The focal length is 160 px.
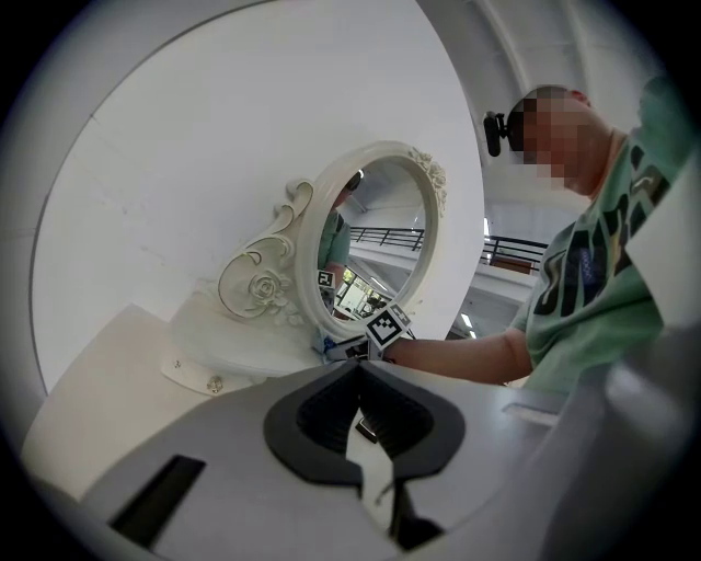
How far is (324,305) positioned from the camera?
0.41 m

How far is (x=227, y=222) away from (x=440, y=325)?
1.15 meters

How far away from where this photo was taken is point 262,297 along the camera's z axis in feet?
1.00

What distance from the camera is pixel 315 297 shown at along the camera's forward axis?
383 mm

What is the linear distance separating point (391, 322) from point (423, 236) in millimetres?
492

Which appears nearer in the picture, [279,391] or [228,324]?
[279,391]

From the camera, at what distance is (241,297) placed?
0.29m

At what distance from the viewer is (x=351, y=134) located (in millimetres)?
355

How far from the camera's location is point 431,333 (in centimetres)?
89.2

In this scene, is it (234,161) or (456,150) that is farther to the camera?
(456,150)

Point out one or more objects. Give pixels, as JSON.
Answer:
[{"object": "mirror", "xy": [383, 218]}]

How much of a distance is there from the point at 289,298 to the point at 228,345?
0.536ft

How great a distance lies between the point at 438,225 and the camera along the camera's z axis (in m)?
0.62

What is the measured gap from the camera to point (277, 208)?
0.33m

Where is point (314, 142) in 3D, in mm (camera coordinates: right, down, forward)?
(-90, -324, 322)

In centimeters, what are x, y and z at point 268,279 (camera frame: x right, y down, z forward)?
(-16.9, 0.1, 31.2)

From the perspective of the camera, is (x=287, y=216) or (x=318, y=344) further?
(x=318, y=344)

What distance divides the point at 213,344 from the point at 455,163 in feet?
3.55
